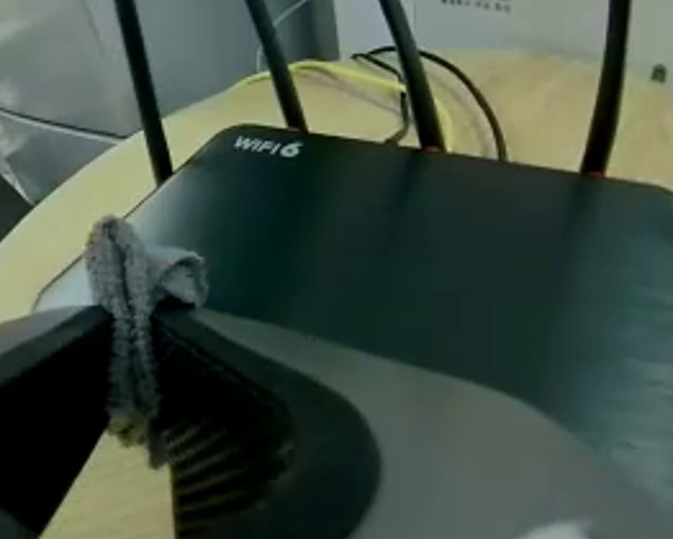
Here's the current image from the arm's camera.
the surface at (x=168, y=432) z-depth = 11.1cm
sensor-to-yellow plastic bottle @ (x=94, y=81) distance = not found
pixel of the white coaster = not found
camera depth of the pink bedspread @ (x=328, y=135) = not visible
